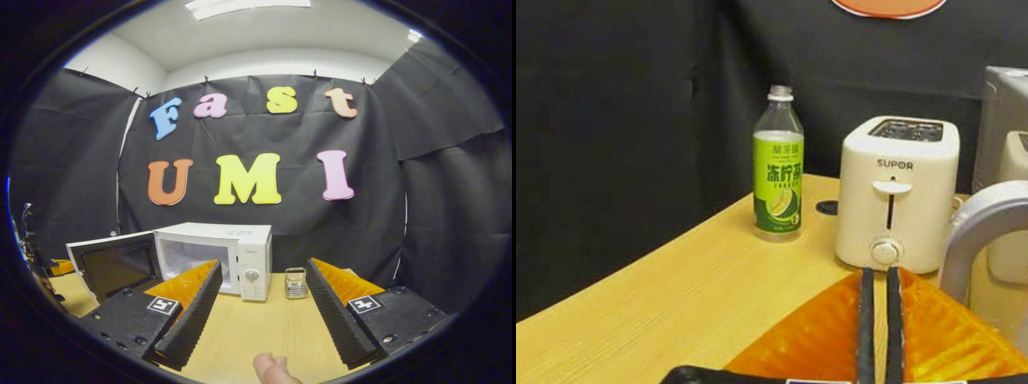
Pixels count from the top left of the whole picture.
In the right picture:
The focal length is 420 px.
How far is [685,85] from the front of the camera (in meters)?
0.850

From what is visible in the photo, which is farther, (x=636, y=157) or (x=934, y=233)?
(x=636, y=157)

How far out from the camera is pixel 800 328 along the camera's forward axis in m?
0.115

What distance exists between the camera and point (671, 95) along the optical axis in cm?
83.1

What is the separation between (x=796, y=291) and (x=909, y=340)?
1.006 feet

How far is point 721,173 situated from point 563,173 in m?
0.365

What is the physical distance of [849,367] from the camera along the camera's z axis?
0.094 m

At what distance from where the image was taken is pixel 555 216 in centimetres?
71.3

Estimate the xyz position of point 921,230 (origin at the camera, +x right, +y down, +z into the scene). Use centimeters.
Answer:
(14.3, 4.8, 38.8)

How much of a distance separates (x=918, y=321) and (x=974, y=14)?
74.2 cm

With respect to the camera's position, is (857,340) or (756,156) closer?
(857,340)

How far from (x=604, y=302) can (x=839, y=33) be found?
0.662 meters

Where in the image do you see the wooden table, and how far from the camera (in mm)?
(696, 324), 345 mm

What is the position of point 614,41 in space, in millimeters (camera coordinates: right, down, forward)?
(-312, -288, 692)

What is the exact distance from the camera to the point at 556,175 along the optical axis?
0.696m

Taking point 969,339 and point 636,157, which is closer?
point 969,339

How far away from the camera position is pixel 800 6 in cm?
73.6

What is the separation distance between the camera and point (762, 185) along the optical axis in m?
0.486
